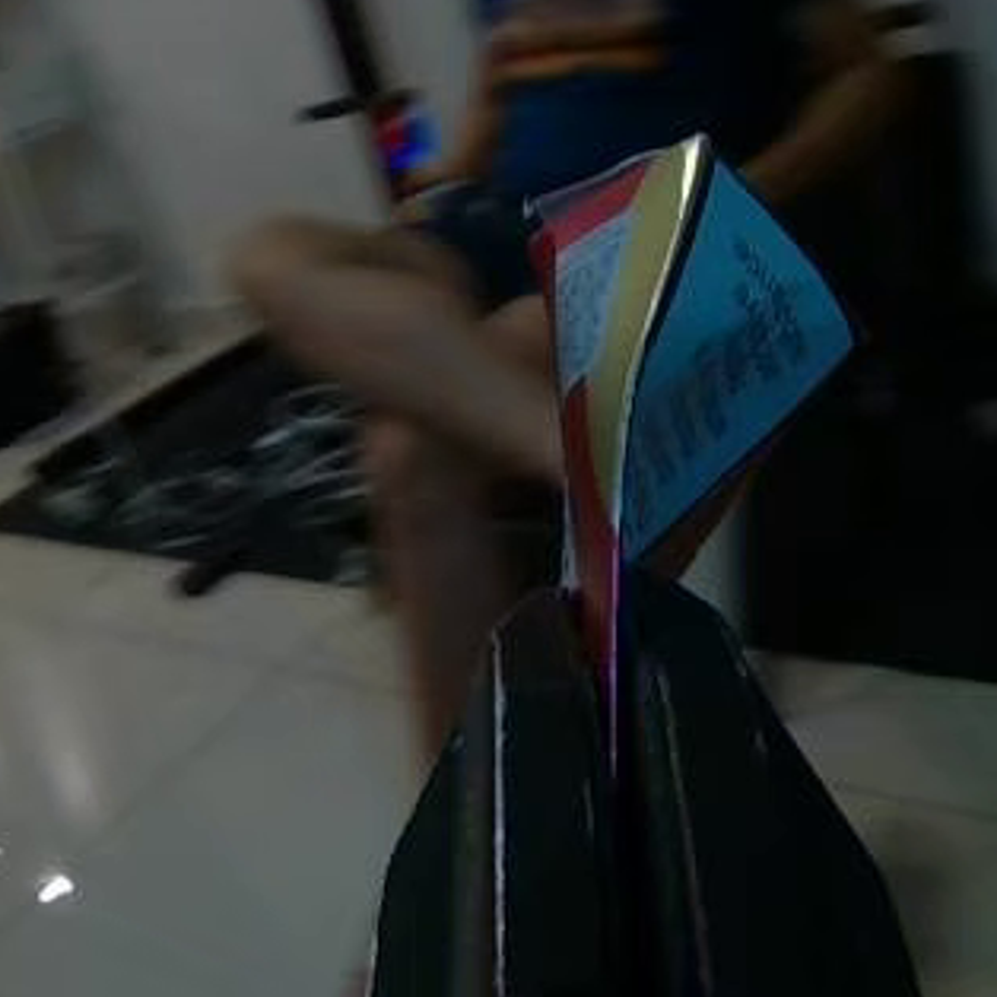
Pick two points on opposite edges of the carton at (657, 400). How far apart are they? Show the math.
True size ~ 2.5 cm
Edges: (561, 409), (820, 386)
Apparent size = sqrt((820 - 561)**2 + (409 - 386)**2) = 260 px
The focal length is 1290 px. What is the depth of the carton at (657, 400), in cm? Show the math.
Depth = focal length * true size / apparent size = 1290 * 2.5 / 260 = 12.4 cm
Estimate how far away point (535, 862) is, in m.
0.072
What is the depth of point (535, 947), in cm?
6.7
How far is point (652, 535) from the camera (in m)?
0.108
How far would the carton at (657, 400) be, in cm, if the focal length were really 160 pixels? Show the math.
Depth = focal length * true size / apparent size = 160 * 2.5 / 260 = 1.5 cm
